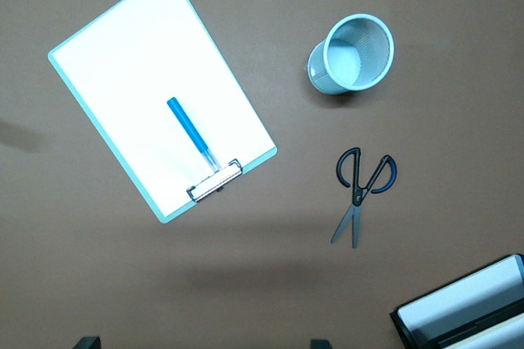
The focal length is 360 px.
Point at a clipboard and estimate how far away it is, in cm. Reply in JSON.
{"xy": [148, 52], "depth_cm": 52.8}
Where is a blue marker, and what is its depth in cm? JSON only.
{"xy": [172, 103], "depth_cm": 53.2}
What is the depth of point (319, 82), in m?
0.507
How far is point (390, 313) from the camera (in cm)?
61.9
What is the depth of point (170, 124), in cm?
54.8
